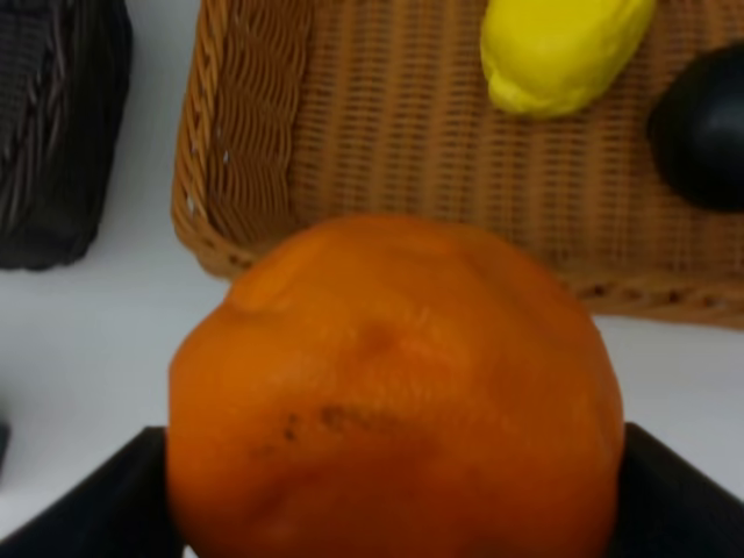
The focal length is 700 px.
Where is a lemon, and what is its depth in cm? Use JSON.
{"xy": [553, 55], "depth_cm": 27.3}
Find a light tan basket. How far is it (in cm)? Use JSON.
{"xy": [329, 107], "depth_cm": 33.8}
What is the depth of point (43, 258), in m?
0.324
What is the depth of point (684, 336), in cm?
30.9
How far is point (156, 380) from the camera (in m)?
0.337
